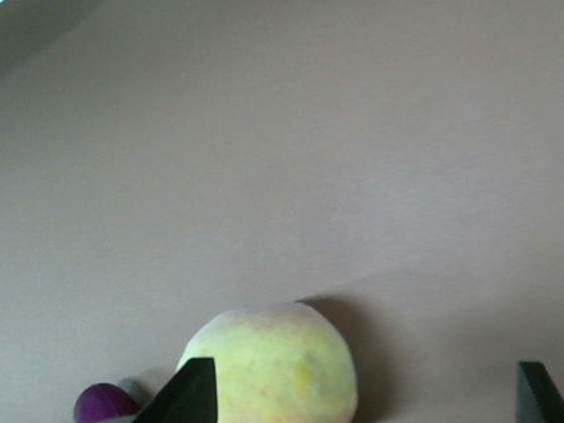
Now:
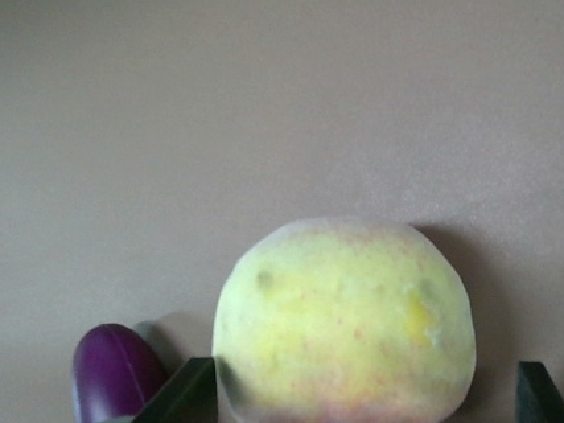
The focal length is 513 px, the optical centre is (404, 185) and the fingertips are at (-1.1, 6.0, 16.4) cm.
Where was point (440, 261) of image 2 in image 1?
[325, 331]
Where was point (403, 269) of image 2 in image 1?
[293, 345]
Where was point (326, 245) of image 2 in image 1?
[243, 333]
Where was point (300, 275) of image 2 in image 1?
[225, 356]
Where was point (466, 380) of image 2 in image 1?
[347, 411]
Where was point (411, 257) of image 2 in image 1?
[300, 335]
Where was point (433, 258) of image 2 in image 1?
[318, 332]
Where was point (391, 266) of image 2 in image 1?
[285, 344]
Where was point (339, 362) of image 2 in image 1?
[252, 411]
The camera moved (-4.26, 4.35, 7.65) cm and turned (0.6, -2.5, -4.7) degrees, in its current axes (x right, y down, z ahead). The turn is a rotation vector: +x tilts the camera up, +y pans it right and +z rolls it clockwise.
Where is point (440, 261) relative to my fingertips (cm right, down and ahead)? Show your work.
Same point in image 1: (325, 331)
Lens distortion: small
Corrected for the turn = (325, 331) rotated by (-0.6, 2.5, 4.7) degrees = (336, 330)
Parallax in x = 336 - 440 = -104 px
Pixels from centre = 336 - 404 = -68 px
Depth = (focal length × move right - pixels from centre × move ahead) / parallax = (513 × (-4.26) - (-68) × 7.65) / (-104) = (-2185.38 - (-520.2)) / (-104) = -1665.18 / (-104) = 16.0 cm
Right of the camera = (x - centre x) × depth / focal length = (440 - 404) × 16.0 / 513 = 1.1 cm
Down from the camera = (y - centre y) × depth / focal length = (261 - 185) × 16.0 / 513 = 2.4 cm
From the fingertips = (right, down, depth) - fingertips = (1.1, 2.4, 16.0) - (-1.1, 6.0, 16.4) = (2.2, -3.6, -0.4) cm
If I closed now, would that point be between the fingertips? no
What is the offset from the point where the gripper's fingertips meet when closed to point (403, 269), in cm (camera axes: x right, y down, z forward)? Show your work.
Same point in image 1: (293, 345)
Lens distortion: small
Corrected for the turn = (293, 345) rotated by (-0.6, 2.5, 4.7) degrees = (303, 341)
Parallax in x = 303 - 403 = -100 px
Pixels from centre = 303 - 404 = -101 px
Depth = (focal length × move right - pixels from centre × move ahead) / parallax = (513 × (-4.26) - (-101) × 7.65) / (-100) = (-2185.38 - (-772.65)) / (-100) = -1412.73 / (-100) = 14.1 cm
Right of the camera = (x - centre x) × depth / focal length = (403 - 404) × 14.1 / 513 = 0.0 cm
Down from the camera = (y - centre y) × depth / focal length = (269 - 185) × 14.1 / 513 = 2.3 cm
From the fingertips = (right, down, depth) - fingertips = (0.0, 2.3, 14.1) - (-1.1, 6.0, 16.4) = (1.1, -3.7, -2.3) cm
If I closed now, would that point be between the fingertips? no
